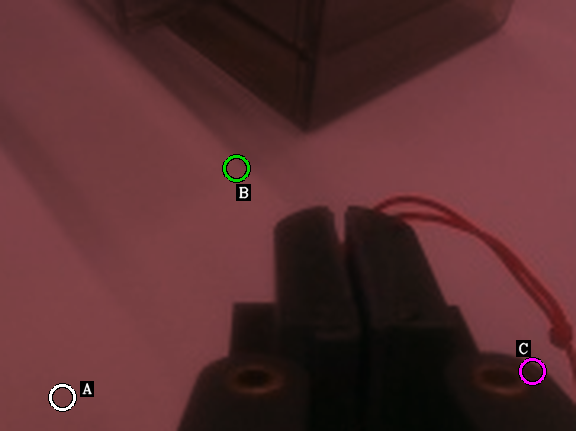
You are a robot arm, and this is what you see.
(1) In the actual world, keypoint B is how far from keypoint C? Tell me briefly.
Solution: The estimated distance from keypoint C to keypoint B is 20.2 centimeters.
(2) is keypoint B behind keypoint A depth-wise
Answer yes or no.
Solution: yes
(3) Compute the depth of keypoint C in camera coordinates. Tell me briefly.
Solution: Along the camera's viewing axis, keypoint C is 7.2 centimeters out.
